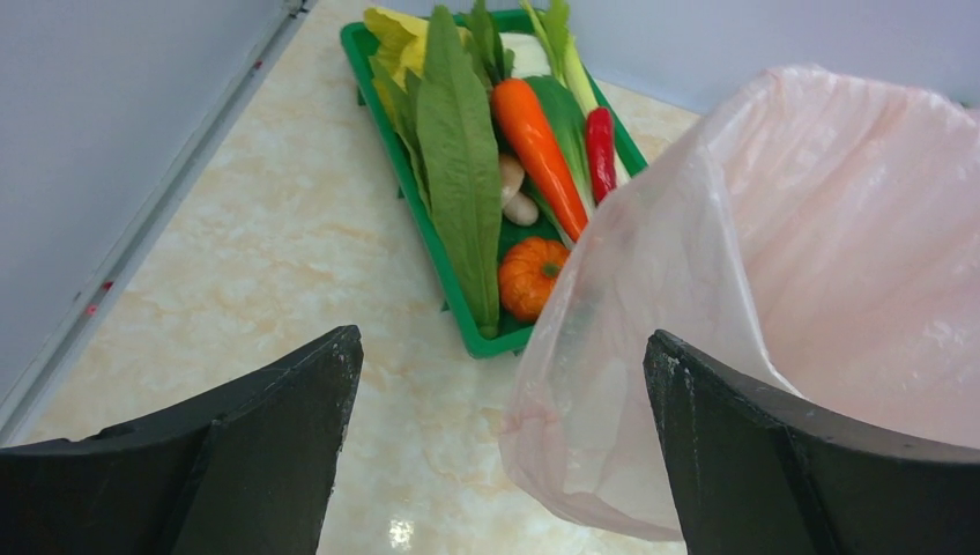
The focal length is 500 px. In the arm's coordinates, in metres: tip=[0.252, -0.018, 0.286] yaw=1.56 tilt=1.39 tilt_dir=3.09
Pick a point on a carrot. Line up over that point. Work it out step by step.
Carrot: at (519, 115)
Going straight down, the gripper lands at: (418, 474)
Error right in the image ≈ 0.056 m
Error up in the image ≈ 0.287 m
Image right, in the arm's axes = (cos(yaw), sin(yaw)) = (cos(1.56), sin(1.56)) = (0.011, 1.000)
Image up, in the arm's axes = (-sin(yaw), cos(yaw)) = (-1.000, 0.011)
Move = error right × image right + error up × image up = 0.056 × (0.011, 1.000) + 0.287 × (-1.000, 0.011) = (-0.286, 0.059) m
Goal = tip + move = (0.252, -0.018) + (-0.286, 0.059) = (-0.034, 0.041) m
Distance to move = √((-0.286)² + 0.059²) = 0.292 m
Lined up to begin with (within 0.02 m)? 0.292 ≥ 0.02, so no
